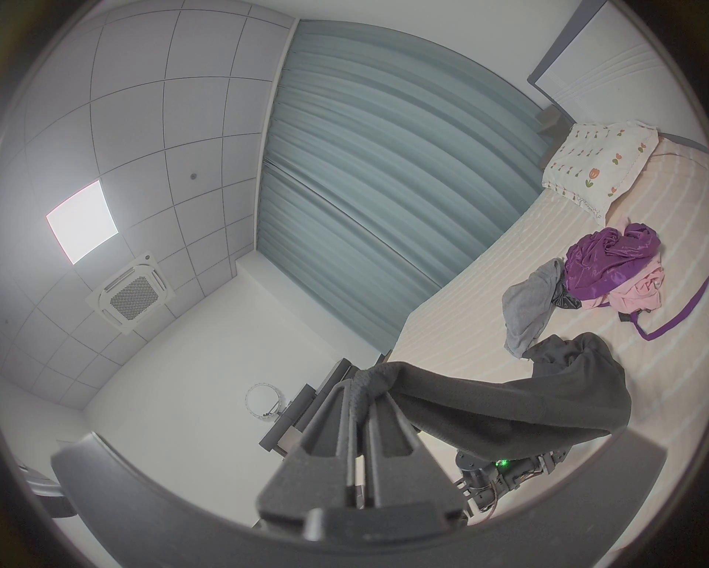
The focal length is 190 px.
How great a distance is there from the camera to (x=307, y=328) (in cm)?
284.0

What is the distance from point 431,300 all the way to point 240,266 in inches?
117.55

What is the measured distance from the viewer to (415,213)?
1.561 meters

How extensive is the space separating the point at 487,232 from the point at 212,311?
12.368 feet

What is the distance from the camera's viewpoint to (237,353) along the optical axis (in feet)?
8.306

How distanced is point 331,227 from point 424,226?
1024mm

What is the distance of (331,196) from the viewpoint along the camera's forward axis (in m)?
1.877

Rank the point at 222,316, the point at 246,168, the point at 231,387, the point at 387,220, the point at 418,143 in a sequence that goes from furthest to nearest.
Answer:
1. the point at 222,316
2. the point at 231,387
3. the point at 246,168
4. the point at 387,220
5. the point at 418,143

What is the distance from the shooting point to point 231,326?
270.7 centimetres

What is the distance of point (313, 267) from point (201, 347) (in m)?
2.143

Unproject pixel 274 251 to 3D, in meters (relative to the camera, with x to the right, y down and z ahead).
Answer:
(-1.286, -0.536, 2.953)

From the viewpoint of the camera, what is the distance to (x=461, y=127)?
3.298 ft

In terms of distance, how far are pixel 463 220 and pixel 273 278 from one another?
2.796 metres

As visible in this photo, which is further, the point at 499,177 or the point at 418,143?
the point at 418,143

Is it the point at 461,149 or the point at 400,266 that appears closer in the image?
the point at 461,149

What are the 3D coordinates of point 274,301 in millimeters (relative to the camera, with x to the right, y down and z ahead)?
(-1254, 267, 2896)

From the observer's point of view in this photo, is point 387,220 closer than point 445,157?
No

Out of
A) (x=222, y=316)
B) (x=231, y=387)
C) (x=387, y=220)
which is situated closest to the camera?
(x=387, y=220)

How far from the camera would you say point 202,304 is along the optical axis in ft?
8.805

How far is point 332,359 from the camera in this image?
9.729 ft

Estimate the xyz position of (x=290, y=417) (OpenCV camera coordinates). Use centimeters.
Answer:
(-79.7, 165.1, 202.3)

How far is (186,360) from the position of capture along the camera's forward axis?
2158mm

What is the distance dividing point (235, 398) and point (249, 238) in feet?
8.145
